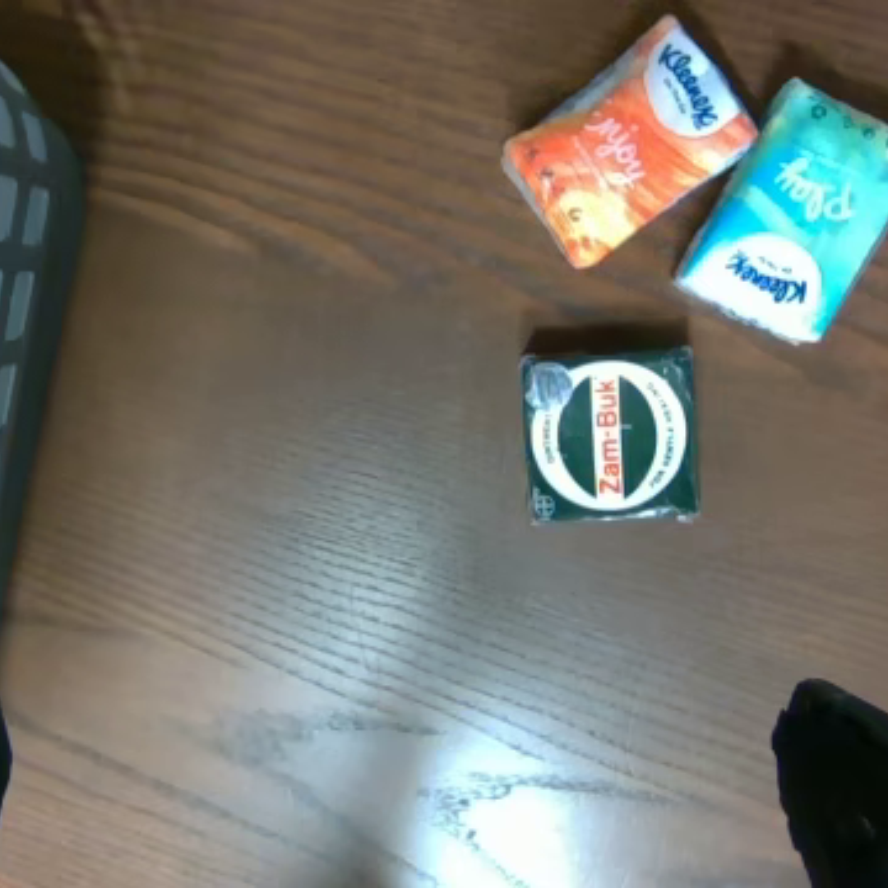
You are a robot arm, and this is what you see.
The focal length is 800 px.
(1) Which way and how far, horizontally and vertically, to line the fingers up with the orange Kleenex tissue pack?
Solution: Right by 9.2 centimetres, up by 5.0 centimetres
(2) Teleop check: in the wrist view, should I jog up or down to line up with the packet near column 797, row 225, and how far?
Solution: Up by 2.0 centimetres
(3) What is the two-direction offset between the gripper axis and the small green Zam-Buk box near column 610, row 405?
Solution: Right by 8.3 centimetres, down by 4.4 centimetres
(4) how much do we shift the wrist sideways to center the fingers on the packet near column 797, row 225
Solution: Right by 13.9 centimetres
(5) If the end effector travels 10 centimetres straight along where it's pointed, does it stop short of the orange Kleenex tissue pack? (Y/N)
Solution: Y
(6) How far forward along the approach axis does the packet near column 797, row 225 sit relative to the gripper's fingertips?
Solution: Roughly 20.2 centimetres
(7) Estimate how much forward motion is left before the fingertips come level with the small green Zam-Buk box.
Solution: Roughly 19.8 centimetres
